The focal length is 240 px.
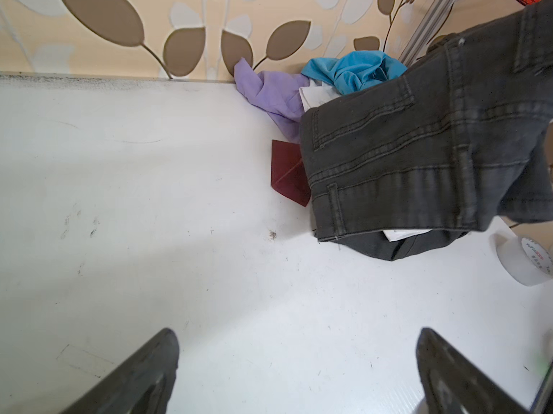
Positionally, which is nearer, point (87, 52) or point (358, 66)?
point (87, 52)

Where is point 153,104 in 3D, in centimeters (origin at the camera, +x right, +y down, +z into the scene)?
(-20.7, -16.4, 43.0)

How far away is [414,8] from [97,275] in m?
0.832

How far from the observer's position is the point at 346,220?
1.022 ft

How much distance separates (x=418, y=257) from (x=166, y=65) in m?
0.576

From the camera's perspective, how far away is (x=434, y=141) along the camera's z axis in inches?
9.35

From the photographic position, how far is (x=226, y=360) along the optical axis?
26.0 centimetres

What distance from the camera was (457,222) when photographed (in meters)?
0.222

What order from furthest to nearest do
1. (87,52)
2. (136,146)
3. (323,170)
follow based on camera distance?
(87,52) → (136,146) → (323,170)

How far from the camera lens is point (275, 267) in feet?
1.080

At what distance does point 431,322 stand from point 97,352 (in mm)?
415

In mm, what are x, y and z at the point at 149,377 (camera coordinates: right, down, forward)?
(-40, 51, 81)

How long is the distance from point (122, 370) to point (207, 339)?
211 millimetres

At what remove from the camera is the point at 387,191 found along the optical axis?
270mm

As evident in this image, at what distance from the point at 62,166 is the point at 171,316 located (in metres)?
0.228

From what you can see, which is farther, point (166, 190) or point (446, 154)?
point (166, 190)

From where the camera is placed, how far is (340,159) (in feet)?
1.046

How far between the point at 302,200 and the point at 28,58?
45.7 centimetres

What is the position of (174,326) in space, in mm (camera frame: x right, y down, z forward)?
(-105, 117, 264)

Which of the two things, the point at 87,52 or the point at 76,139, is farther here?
the point at 87,52

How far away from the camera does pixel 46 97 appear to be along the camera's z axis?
1.237 feet

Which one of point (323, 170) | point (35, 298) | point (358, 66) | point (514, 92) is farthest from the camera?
point (358, 66)

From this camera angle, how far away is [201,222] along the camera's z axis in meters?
0.335
